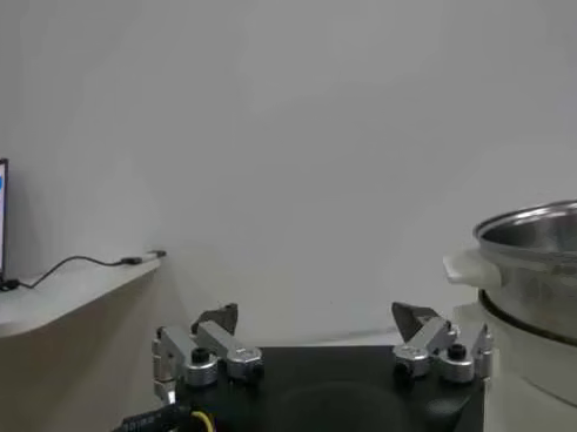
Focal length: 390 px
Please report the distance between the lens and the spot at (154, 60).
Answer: About 71.3 cm from the camera.
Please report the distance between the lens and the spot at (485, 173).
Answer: About 66.6 cm from the camera.
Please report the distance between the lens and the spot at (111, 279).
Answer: About 60.0 cm from the camera.
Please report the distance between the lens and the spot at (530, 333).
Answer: About 31.3 cm from the camera.
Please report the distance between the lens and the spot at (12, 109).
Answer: About 75.7 cm from the camera.
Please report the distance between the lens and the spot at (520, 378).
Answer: About 35.1 cm from the camera.
